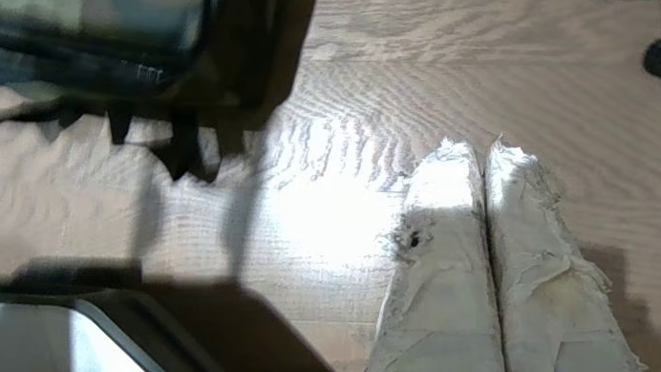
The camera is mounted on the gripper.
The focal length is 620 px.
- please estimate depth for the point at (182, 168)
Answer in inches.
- 25.5 inches
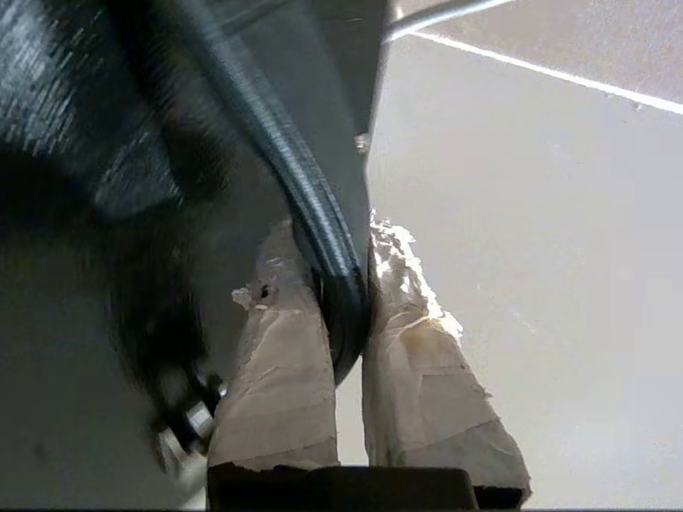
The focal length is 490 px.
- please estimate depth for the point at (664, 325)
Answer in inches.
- 14.3 inches
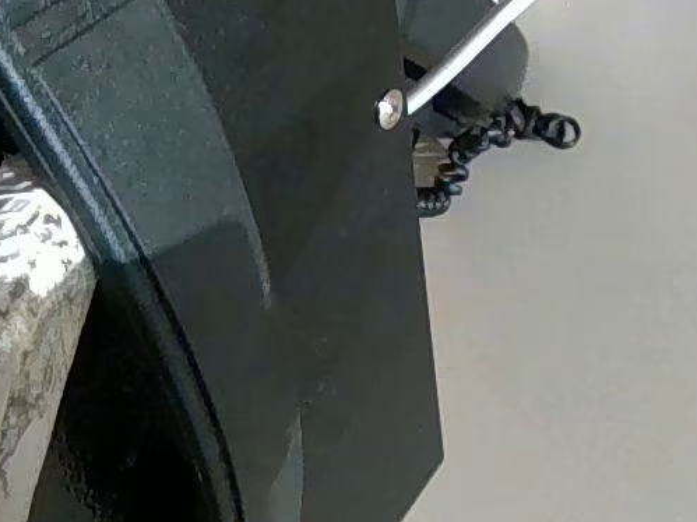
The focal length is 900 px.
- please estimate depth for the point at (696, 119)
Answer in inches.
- 16.7 inches
